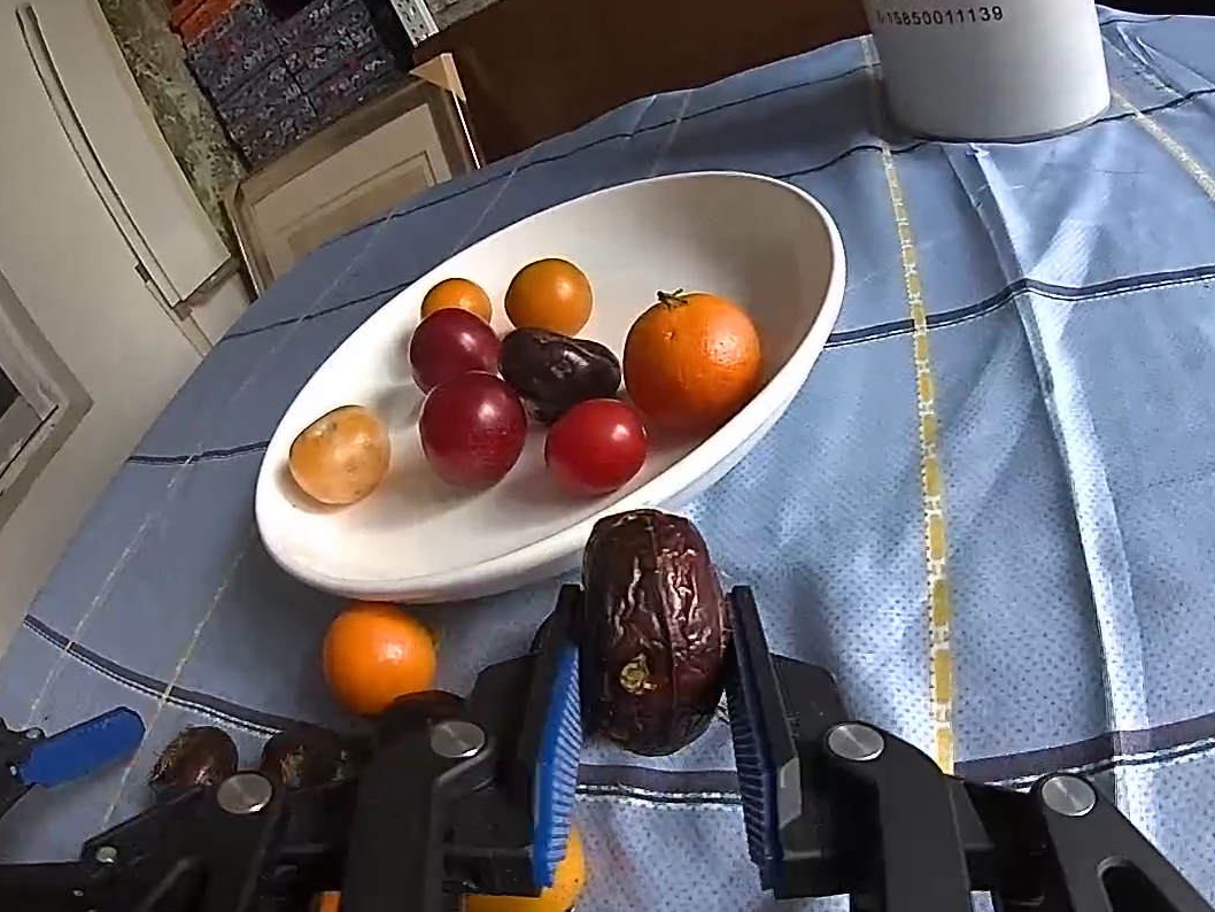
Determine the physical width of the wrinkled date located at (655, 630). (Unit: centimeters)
2.3 cm.
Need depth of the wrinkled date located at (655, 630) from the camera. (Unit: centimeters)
10.3 cm.
